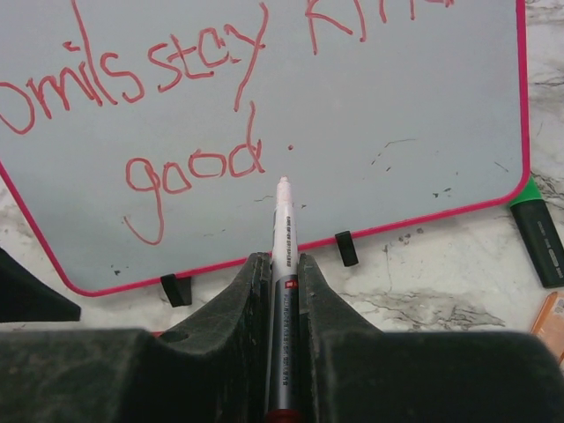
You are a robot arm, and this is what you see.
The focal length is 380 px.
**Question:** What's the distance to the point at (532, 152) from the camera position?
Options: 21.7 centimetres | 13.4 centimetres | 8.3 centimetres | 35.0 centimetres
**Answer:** 35.0 centimetres

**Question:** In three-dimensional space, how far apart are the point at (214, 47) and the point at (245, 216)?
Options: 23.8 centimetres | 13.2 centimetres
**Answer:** 13.2 centimetres

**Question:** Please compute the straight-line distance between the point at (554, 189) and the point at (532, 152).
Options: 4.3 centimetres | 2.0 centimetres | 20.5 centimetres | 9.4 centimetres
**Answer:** 4.3 centimetres

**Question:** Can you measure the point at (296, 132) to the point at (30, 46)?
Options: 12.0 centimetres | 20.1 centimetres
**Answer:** 20.1 centimetres

